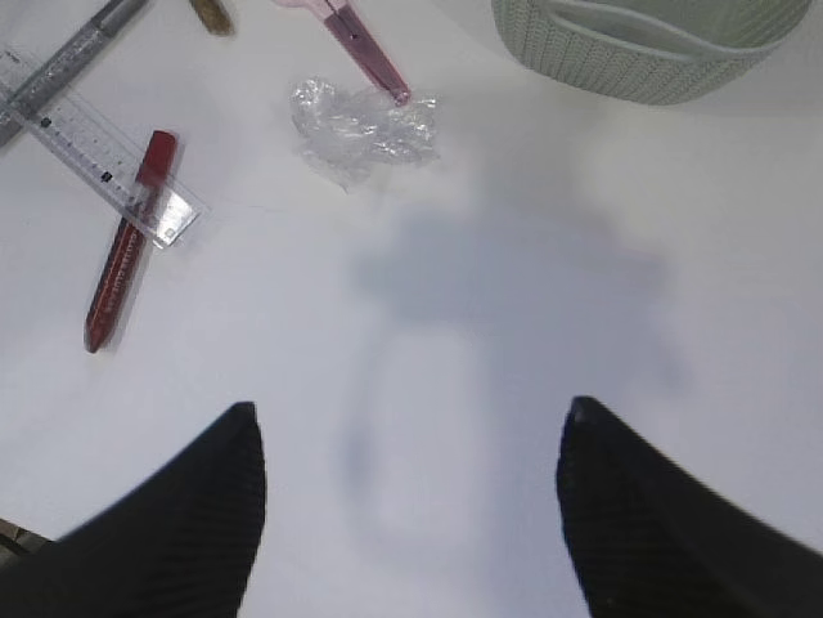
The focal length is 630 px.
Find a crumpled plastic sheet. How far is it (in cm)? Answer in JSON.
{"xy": [361, 122], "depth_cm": 37.4}
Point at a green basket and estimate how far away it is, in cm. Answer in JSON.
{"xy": [643, 53], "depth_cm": 29.7}
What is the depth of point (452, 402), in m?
0.349
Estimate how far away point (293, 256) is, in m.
0.365
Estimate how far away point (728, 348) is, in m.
0.350
